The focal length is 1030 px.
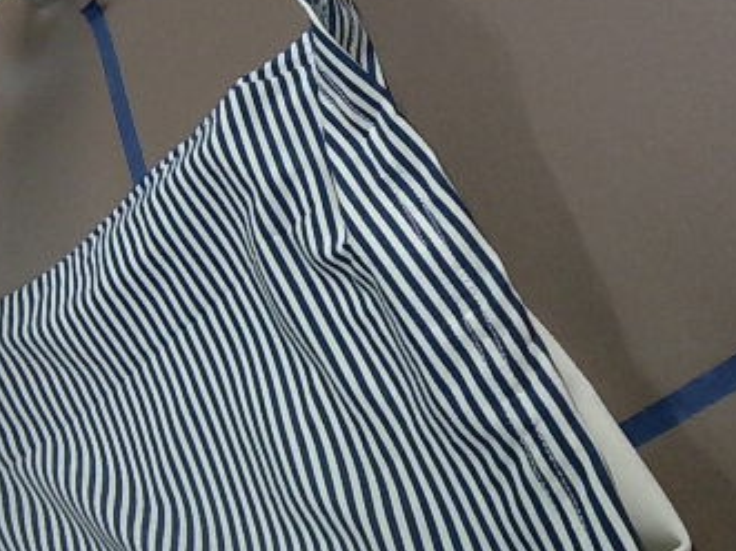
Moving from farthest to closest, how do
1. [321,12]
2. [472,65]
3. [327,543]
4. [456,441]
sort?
1. [321,12]
2. [472,65]
3. [327,543]
4. [456,441]

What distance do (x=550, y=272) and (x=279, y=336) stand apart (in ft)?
0.390

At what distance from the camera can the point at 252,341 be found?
0.424 metres

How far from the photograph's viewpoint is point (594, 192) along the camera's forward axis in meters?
0.348

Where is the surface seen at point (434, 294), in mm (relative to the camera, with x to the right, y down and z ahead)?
(23, 6, 351)

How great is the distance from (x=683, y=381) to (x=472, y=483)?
3.06 inches

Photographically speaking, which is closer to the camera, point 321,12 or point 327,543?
point 327,543

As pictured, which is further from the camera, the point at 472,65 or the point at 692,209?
the point at 472,65

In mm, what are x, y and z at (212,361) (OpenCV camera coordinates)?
(-63, 36, 434)

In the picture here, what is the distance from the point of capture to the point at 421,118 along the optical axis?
409 mm

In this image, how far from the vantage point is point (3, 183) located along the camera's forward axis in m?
0.581

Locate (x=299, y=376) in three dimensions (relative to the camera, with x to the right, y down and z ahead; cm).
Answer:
(-2.6, 3.9, 40.2)

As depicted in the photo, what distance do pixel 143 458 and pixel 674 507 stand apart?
0.237m

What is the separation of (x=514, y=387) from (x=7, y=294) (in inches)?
12.74

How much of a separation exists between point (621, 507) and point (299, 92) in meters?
0.227

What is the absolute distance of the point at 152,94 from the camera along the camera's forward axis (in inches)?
20.45

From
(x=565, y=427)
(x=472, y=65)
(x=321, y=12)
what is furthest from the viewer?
(x=321, y=12)

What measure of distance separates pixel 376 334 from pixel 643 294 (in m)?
0.100

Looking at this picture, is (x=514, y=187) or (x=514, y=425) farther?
(x=514, y=187)

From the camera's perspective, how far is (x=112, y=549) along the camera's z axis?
0.438m

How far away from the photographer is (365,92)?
39.2cm

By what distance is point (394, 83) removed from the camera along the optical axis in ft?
1.388

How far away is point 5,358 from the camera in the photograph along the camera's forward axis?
1.689 ft
